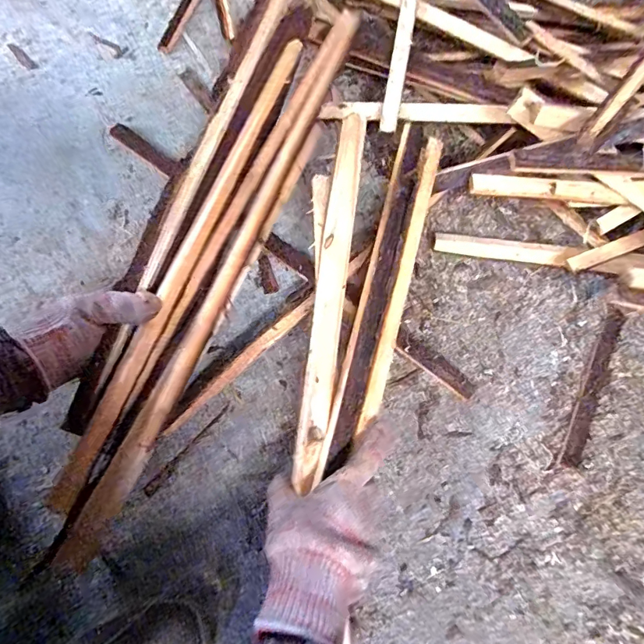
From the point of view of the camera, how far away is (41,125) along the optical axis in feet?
1.710

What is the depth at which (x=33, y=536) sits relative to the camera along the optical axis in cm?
41.1

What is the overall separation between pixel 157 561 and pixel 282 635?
0.173 metres

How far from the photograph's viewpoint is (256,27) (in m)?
0.437

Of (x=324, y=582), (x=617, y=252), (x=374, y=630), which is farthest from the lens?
(x=617, y=252)

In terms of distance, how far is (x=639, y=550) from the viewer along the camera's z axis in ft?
1.354

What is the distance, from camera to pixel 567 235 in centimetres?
49.7

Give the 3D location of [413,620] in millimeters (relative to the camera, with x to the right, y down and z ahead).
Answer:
(82, 268, 396)

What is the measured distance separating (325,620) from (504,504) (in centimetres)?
21.5

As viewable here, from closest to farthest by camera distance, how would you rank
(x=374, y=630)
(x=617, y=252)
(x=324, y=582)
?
(x=324, y=582) < (x=374, y=630) < (x=617, y=252)

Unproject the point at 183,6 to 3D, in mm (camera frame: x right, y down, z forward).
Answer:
(-176, -400, 558)

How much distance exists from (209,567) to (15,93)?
586mm

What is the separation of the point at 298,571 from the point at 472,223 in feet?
1.303

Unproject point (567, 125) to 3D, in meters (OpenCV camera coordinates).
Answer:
(0.230, -0.184, 0.413)

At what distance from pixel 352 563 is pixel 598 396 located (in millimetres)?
309

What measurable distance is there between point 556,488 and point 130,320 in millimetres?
429

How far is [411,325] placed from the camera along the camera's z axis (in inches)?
18.42

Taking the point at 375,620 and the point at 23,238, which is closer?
the point at 375,620

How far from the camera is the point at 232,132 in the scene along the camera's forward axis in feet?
1.438

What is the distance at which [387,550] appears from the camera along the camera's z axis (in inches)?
16.20

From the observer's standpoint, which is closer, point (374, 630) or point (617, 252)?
point (374, 630)

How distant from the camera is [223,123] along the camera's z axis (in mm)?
427

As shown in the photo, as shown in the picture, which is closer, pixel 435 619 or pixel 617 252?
pixel 435 619
